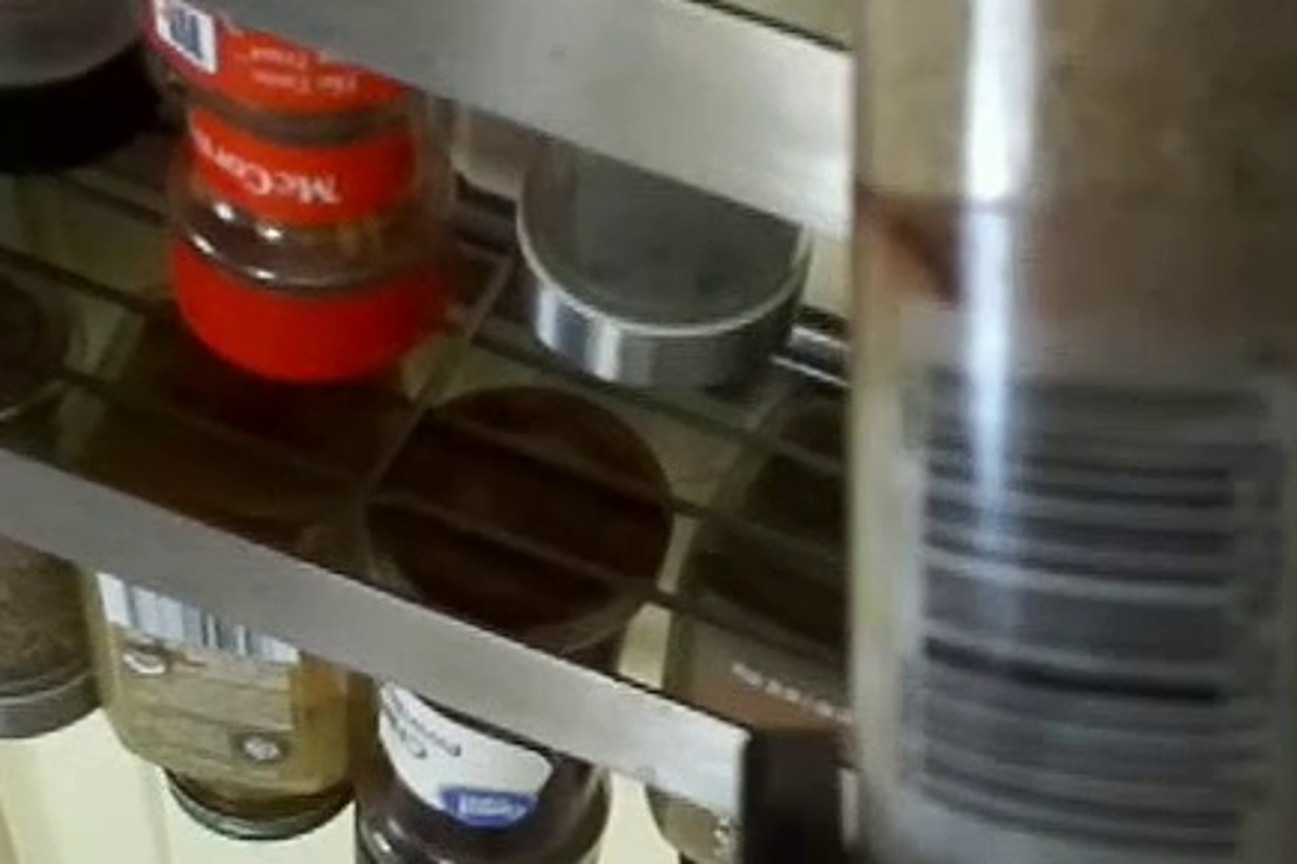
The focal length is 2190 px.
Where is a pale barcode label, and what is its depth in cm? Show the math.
Position in the image: (1086, 680)
Endpoints: (904, 628), (1284, 642)
Size in pixels = sqrt((1284 - 904)^2 + (642 - 628)^2) = 380 px
True size ≈ 2.2 cm
Depth = focal length * true size / size in pixels = 2190 * 2.2 / 380 = 12.7 cm
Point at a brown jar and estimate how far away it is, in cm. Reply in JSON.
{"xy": [237, 446], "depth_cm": 35.5}
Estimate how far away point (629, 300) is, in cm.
31.8
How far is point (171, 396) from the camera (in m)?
0.36
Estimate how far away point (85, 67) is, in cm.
33.8
